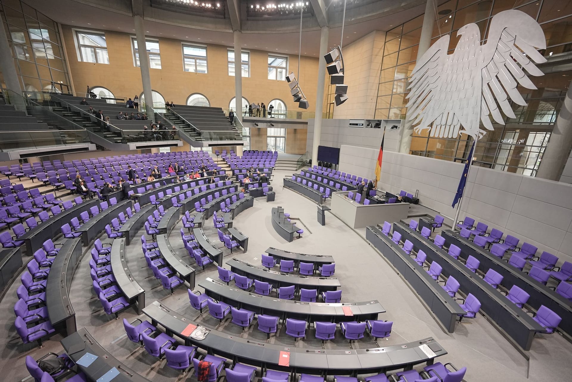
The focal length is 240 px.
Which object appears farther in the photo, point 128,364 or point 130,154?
point 130,154

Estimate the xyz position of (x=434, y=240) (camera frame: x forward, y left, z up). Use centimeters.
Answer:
(975, -597, -198)

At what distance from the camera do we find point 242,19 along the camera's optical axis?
73.8 feet

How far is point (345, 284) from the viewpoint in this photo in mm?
7691

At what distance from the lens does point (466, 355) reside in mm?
5258

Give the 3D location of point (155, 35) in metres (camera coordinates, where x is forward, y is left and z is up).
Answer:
(24.38, 13.10, 15.69)

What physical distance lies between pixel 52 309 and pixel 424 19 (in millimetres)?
20506

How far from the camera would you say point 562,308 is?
223 inches

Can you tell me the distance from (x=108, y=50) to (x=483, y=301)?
1298 inches

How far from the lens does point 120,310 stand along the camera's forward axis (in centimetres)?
589

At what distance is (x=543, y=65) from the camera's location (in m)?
11.3

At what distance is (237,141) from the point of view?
22.8m

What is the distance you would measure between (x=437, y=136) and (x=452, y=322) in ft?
26.0

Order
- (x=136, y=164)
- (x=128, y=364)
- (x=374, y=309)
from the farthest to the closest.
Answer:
1. (x=136, y=164)
2. (x=374, y=309)
3. (x=128, y=364)

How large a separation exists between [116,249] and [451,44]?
2177 centimetres

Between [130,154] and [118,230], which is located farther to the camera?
[130,154]

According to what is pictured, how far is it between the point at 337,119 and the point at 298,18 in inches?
367

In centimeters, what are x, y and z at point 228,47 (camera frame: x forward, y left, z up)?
(2719, 641, 1609)

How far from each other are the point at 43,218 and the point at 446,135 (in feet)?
52.2

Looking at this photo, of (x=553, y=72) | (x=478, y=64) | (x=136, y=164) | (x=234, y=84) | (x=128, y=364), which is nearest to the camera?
(x=128, y=364)

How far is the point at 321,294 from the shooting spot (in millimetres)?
7098

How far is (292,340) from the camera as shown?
18.5ft

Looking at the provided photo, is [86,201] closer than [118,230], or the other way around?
[118,230]
